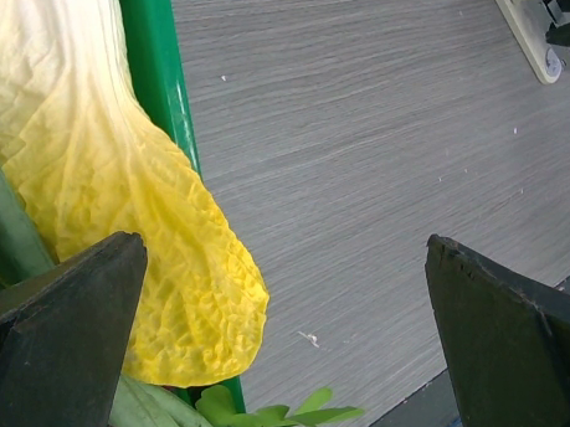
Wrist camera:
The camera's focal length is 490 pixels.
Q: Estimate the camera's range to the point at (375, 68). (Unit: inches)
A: Roughly 13.5 inches.
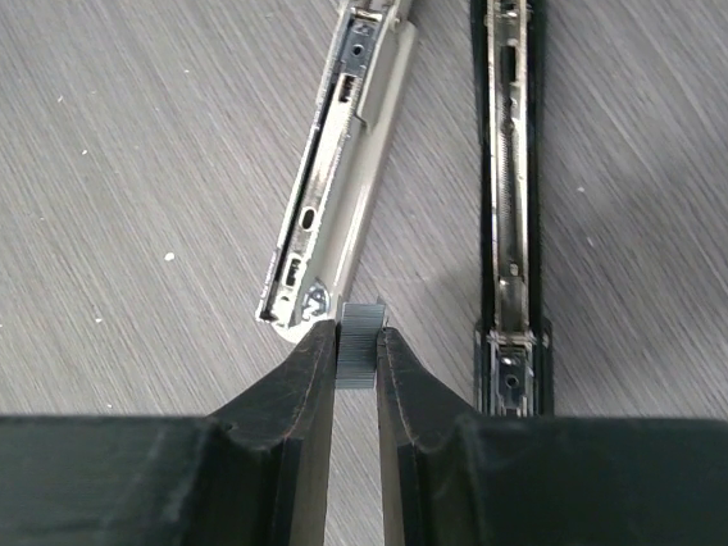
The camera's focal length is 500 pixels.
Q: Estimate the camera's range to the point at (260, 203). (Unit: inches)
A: Roughly 9.8 inches.
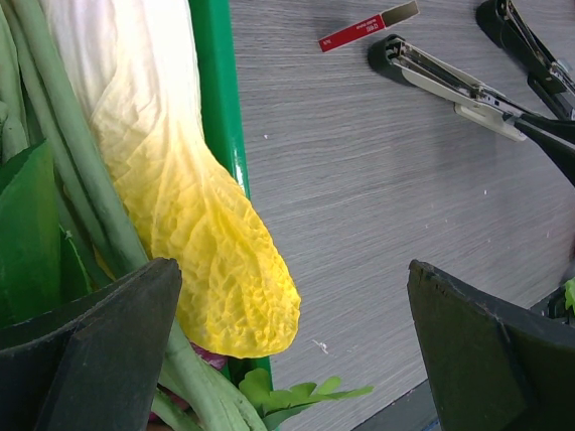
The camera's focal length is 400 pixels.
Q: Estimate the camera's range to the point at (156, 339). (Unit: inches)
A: Roughly 5.0 inches.
